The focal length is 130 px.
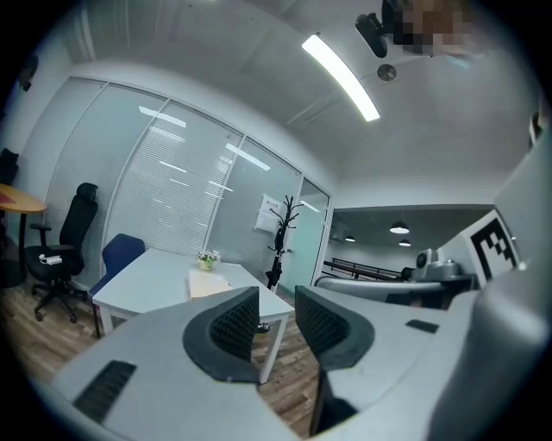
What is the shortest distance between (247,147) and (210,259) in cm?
141.9

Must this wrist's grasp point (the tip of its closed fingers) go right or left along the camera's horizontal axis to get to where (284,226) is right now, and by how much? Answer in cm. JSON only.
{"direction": "right", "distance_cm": 7.7}

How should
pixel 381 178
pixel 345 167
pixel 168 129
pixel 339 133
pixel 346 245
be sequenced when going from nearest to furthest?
1. pixel 168 129
2. pixel 381 178
3. pixel 339 133
4. pixel 345 167
5. pixel 346 245

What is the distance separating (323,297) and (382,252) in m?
6.604

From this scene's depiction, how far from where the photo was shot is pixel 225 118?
1.366 meters

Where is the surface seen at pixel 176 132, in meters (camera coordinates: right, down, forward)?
(-1.116, -0.983, 1.058)

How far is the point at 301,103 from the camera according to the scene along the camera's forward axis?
185.1 centimetres

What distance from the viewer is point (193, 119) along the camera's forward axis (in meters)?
1.148

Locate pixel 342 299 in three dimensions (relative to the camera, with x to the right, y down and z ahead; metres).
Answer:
(0.048, 0.058, 0.081)

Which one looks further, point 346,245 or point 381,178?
point 346,245

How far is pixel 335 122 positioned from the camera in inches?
83.80

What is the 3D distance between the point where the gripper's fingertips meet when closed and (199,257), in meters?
1.108

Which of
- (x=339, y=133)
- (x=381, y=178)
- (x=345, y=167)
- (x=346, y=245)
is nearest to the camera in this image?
(x=381, y=178)

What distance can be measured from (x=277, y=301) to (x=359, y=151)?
3325mm

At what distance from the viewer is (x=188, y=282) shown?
66.3 cm

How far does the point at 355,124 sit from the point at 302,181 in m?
1.725

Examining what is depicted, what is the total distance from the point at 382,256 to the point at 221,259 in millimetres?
6238

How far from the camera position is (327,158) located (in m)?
2.532

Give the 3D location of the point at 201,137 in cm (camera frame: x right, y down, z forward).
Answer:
(-87.5, -96.5, 122.7)

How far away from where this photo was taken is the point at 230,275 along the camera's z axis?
104.6 cm

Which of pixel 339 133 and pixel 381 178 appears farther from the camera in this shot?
pixel 339 133

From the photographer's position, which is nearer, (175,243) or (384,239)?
(175,243)

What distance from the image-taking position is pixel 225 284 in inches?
27.35

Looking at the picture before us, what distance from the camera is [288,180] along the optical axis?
1.940m

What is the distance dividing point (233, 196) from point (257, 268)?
0.967 metres

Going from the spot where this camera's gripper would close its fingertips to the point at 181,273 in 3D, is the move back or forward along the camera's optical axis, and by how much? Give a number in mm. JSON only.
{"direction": "forward", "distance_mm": 636}

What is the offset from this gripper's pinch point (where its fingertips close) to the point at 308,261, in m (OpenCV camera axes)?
(0.578, 0.717, 2.227)
